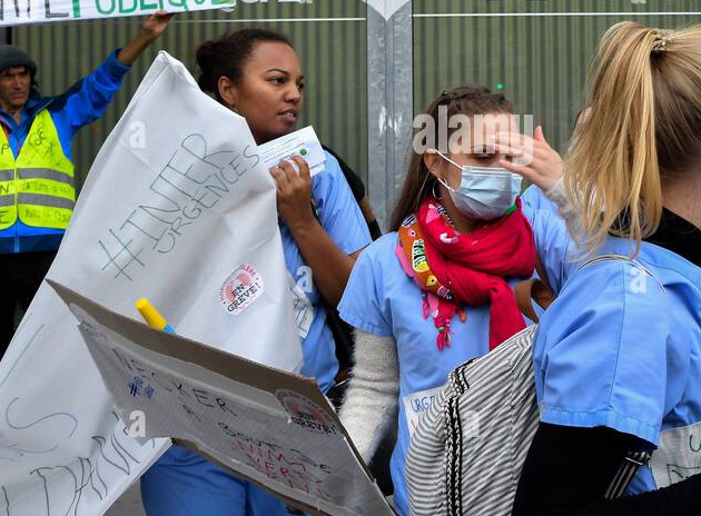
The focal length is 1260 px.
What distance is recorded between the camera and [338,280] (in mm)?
3285

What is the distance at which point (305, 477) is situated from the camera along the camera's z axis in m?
2.10

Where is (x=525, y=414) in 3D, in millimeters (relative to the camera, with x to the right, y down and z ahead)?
(254, 227, 1818)

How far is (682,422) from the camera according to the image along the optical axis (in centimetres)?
175

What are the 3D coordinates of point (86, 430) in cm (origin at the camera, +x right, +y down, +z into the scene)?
(-63, 41, 312)

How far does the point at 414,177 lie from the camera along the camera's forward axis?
326 centimetres

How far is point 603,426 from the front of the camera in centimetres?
163

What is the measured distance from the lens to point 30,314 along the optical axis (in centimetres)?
294

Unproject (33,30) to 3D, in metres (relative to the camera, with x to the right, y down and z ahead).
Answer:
(-1.67, -1.21, 6.79)

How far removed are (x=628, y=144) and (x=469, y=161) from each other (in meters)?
1.26

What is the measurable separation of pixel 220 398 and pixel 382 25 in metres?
4.70

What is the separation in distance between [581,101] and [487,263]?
140 inches

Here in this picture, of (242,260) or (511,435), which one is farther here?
(242,260)

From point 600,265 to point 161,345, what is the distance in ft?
2.39

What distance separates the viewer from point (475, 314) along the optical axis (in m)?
3.00

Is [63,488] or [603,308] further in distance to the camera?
[63,488]

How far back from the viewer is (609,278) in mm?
1706

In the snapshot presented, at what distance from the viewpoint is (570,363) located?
5.44 ft

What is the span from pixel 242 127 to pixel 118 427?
79 centimetres

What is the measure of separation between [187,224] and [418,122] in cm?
363

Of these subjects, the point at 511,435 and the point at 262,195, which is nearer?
the point at 511,435
